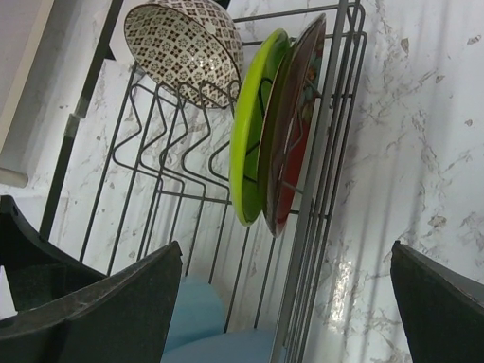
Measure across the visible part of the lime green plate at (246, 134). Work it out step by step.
Actual size ≈ 12.5 cm
Edges: (238, 218), (270, 35)
Size in the image = sqrt((270 - 238)^2 + (218 - 35)^2) = 186 px
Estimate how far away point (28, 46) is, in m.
0.55
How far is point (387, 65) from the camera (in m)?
0.34
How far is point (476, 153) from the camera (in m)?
0.28
